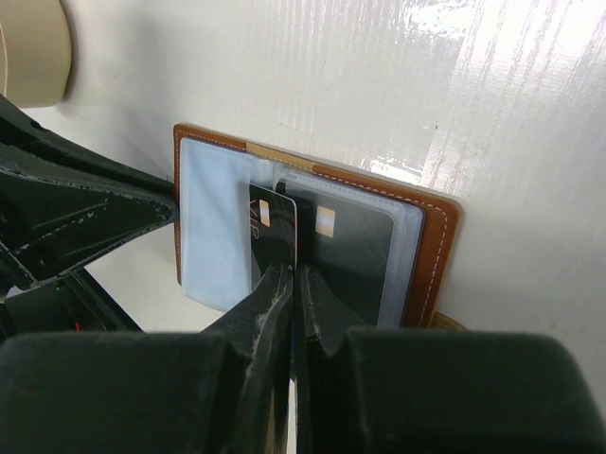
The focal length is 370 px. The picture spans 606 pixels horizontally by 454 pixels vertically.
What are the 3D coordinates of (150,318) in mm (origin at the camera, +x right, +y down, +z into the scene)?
(-127, 76, 304)

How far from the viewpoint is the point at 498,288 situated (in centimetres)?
12.1

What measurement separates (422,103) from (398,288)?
0.212 ft

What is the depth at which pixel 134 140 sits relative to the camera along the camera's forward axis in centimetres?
23.8

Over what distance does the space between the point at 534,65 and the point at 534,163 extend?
26 mm

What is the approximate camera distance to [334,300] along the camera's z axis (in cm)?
10.0

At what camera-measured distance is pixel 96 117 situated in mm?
263

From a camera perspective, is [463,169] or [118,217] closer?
[463,169]

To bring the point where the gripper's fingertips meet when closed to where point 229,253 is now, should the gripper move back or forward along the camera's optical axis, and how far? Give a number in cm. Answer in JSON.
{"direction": "forward", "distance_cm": 4.5}

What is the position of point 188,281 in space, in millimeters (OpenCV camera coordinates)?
(-70, 34, 226)

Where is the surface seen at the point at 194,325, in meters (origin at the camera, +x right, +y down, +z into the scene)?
(-0.076, 0.070, 0.258)

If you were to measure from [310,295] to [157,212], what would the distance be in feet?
0.437

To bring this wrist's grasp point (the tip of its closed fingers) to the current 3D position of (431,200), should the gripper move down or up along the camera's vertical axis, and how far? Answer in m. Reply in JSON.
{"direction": "up", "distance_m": 0.027}

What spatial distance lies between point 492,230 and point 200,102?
0.146 m

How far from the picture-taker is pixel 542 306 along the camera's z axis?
11.5 centimetres

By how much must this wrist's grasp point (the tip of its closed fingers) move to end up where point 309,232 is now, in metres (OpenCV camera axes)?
(0.004, -0.016, 0.005)

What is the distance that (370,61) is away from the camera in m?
0.127

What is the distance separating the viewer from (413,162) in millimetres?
127

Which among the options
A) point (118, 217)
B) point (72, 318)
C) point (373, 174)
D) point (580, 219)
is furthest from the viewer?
point (72, 318)

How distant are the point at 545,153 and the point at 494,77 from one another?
0.026 m

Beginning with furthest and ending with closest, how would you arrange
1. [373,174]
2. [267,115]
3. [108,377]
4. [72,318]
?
[72,318] → [267,115] → [373,174] → [108,377]

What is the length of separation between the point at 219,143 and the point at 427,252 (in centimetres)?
11.2

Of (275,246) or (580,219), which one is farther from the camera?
(275,246)

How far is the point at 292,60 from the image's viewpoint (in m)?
0.147

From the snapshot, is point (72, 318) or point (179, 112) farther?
point (72, 318)

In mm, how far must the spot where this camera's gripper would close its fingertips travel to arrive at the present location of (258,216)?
36

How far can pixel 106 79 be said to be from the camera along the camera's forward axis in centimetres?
24.1
